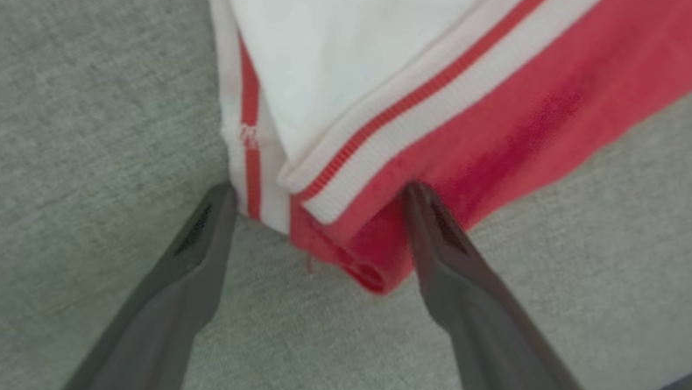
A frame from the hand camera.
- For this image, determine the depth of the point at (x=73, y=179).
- 85 millimetres
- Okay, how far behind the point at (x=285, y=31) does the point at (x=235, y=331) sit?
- 28 millimetres
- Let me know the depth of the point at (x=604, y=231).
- 122 millimetres
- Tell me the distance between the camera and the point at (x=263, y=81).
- 85 millimetres
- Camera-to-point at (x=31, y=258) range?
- 91 millimetres
